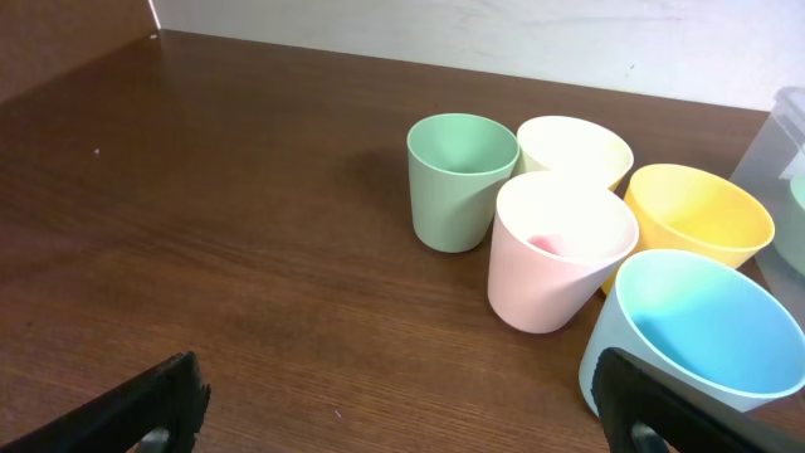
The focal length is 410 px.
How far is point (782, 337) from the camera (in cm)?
18.1
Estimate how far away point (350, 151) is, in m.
0.413
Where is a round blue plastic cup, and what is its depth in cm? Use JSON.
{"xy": [692, 316], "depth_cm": 22.0}
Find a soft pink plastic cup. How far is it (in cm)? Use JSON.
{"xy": [566, 232], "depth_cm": 27.0}
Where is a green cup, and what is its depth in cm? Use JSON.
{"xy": [462, 146], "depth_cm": 31.1}
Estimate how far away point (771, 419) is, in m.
0.234
